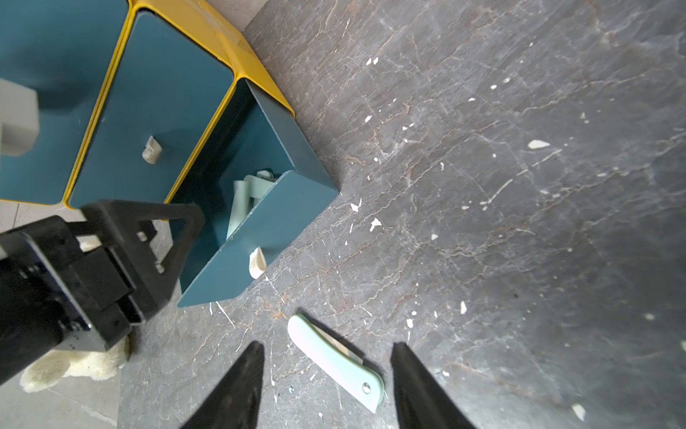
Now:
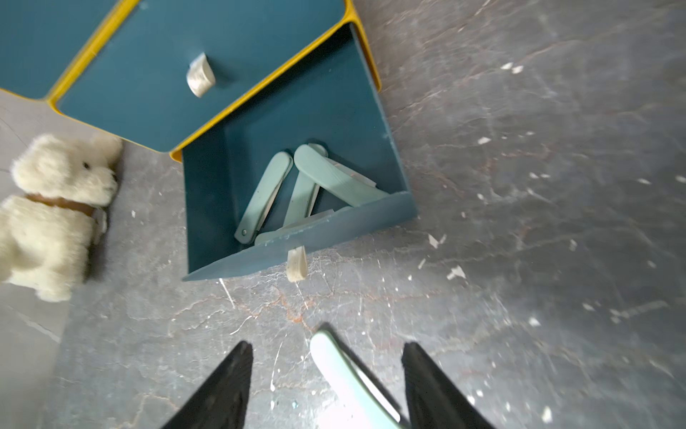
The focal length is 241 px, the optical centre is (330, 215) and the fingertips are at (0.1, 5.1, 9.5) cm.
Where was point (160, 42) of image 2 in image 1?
[121, 137]
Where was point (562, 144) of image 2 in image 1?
[416, 98]
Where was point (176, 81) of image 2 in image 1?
[138, 159]
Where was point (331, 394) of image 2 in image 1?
[314, 367]
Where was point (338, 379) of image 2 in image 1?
[312, 349]
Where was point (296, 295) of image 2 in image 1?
[274, 296]
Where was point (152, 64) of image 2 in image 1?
[120, 154]
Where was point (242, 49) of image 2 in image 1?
[176, 122]
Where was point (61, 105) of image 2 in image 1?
[70, 202]
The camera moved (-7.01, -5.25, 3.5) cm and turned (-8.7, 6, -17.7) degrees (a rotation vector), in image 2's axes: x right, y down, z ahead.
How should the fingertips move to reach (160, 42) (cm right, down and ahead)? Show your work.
Match in image 1: (121, 137)
Lens distortion: small
Corrected for the turn = (121, 137) rotated by (8.7, -6, 17.7) degrees = (98, 5)
Shift in x = 98 - 160 = -62 px
Pixels from centre = 98 - 330 = -232 px
Depth = (focal length × move right - pixels from centre × move ahead) / shift = (241 × (-7.01) - (-232) × 3.5) / (-62) = (-1689.41 - (-812)) / (-62) = -877.41 / (-62) = 14.2 cm
Right of the camera ≈ -10.0 cm
Down from the camera ≈ -9.5 cm
Offset = (right, down, depth) - fingertips = (-10.0, -9.5, 14.2) - (0.1, 5.1, 9.5) = (-10.1, -14.6, 4.7) cm
Between the fingers? no
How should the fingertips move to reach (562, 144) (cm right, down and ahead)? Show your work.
Match in image 1: (416, 98)
Lens distortion: small
Corrected for the turn = (416, 98) rotated by (8.7, -6, 17.7) degrees = (432, 86)
Shift in x = 432 - 562 = -130 px
Pixels from centre = 432 - 330 = 102 px
Depth = (focal length × move right - pixels from centre × move ahead) / shift = (241 × (-7.01) - 102 × 3.5) / (-130) = (-1689.41 - 357) / (-130) = -2046.41 / (-130) = 15.7 cm
Right of the camera ≈ 15.2 cm
Down from the camera ≈ -4.3 cm
Offset = (right, down, depth) - fingertips = (15.2, -4.3, 15.7) - (0.1, 5.1, 9.5) = (15.1, -9.4, 6.2) cm
Between the fingers? no
